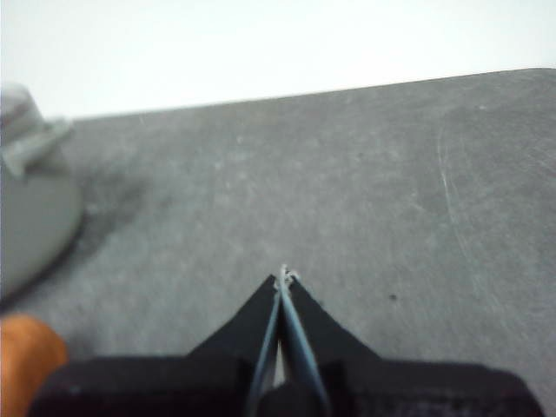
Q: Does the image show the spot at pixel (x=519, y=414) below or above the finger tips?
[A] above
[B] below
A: B
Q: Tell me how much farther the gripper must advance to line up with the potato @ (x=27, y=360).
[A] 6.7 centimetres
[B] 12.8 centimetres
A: A
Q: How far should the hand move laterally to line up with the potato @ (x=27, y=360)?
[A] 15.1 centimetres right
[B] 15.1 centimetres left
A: B
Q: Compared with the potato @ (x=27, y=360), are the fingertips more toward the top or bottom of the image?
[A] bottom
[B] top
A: B
